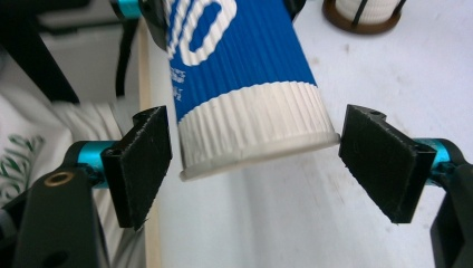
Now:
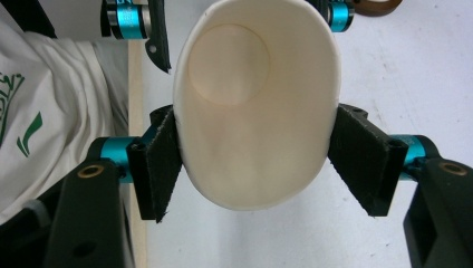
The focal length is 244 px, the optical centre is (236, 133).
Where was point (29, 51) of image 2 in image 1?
[52, 118]
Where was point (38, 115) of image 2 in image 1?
hidden
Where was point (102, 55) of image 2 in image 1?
[118, 113]
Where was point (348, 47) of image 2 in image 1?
[356, 68]
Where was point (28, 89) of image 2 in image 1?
[48, 152]
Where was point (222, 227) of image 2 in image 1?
out of view
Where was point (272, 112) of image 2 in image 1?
hidden
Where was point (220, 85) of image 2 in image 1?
hidden
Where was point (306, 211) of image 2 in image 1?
[344, 248]
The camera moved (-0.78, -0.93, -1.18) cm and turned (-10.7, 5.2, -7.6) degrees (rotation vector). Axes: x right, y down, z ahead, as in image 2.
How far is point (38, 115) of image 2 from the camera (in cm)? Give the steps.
In image 1: hidden, so can't triangulate
Estimated depth ≈ 25.0 cm
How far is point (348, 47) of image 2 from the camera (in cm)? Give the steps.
In image 1: (356, 68)
Lens distortion: small
Without the rotation = (356, 68) rotated by (10.7, -5.2, 7.6) degrees = (347, 36)
Parallax in y = 36 - 47 = -11 px
Pixels from centre = 36 - 133 = -97 px
Depth = (focal length · move down - pixels from centre · move ahead) / parallax = (244 · (-0.93) - (-97) · (-1.18)) / (-11) = (-226.92 - 114.46) / (-11) = -341.38 / (-11) = 31.0 cm
